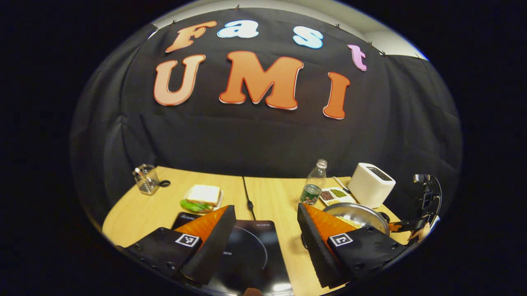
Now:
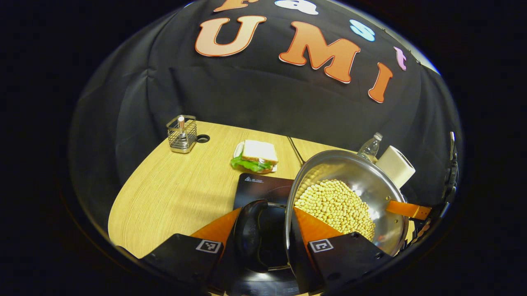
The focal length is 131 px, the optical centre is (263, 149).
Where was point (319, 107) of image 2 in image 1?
[270, 141]
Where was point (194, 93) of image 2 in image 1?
[160, 141]
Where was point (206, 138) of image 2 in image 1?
[168, 183]
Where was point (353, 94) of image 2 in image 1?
[304, 118]
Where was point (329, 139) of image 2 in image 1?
[291, 172]
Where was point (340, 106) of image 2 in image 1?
[293, 135]
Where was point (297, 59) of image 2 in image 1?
[237, 97]
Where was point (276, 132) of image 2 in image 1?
[235, 173]
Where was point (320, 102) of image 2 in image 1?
[269, 136]
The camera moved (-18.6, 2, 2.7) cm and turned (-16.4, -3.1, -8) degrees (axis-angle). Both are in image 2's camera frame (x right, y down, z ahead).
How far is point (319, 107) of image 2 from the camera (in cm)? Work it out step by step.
In image 1: (270, 141)
Lens distortion: too large to triangulate
Depth ≈ 56.5 cm
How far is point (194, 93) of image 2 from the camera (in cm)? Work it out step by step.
In image 1: (160, 141)
Lens distortion: too large to triangulate
Depth ≈ 52.6 cm
